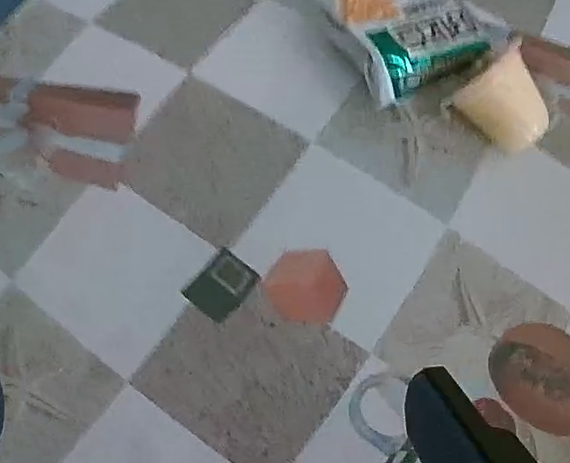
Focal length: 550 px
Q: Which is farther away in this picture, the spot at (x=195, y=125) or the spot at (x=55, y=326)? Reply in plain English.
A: The spot at (x=195, y=125) is further away.
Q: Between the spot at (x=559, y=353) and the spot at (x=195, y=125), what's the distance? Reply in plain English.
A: approx 18.0 cm
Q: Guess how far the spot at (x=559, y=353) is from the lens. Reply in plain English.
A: Roughly 19.5 cm.
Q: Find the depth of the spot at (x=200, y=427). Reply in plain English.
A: The depth is 18.4 cm.
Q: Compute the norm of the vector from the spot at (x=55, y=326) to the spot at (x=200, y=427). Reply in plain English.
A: The distance is about 6.9 cm.
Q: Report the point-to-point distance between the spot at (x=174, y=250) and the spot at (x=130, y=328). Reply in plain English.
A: 3.5 cm
